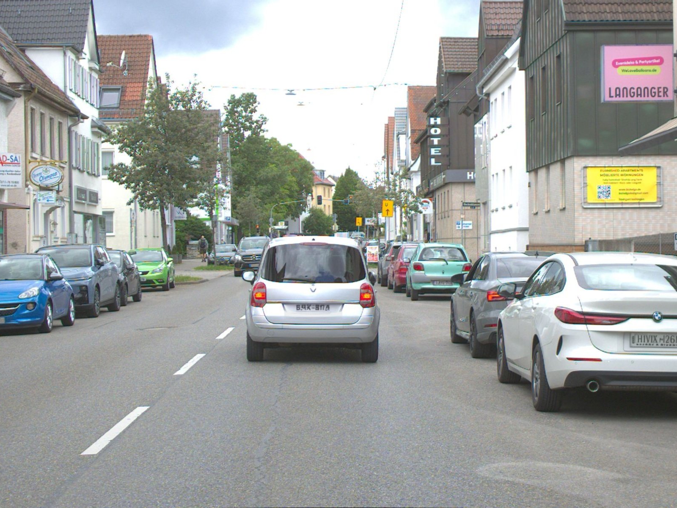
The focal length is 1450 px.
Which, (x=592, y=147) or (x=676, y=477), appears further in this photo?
(x=592, y=147)

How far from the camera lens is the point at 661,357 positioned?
39.7 feet

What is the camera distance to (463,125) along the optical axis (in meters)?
73.1

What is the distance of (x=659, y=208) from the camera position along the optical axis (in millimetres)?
37340

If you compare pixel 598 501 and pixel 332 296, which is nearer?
pixel 598 501

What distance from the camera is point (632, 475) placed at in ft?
31.6

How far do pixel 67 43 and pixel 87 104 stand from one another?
2.49 metres

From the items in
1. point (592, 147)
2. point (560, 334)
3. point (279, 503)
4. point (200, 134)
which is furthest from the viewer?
point (200, 134)

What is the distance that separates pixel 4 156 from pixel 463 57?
131 ft

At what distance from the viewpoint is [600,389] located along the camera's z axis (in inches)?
484

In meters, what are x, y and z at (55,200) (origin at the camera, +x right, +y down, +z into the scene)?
(-9.00, -1.68, 46.08)

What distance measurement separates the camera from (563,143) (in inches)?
1588

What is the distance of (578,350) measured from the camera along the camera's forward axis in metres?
12.2

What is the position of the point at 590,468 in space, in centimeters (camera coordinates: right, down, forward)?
(173, 146, 996)

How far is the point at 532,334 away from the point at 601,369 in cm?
196

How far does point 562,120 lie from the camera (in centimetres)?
4044

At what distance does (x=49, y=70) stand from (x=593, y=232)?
23494 mm

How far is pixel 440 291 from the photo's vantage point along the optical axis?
125 feet

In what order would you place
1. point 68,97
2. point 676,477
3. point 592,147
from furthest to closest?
1. point 68,97
2. point 592,147
3. point 676,477

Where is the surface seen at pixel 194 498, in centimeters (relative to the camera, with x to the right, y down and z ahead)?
(-86, 146, 870)

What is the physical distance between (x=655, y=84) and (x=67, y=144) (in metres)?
29.7

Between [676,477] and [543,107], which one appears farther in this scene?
[543,107]

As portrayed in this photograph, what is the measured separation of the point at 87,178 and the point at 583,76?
2376cm
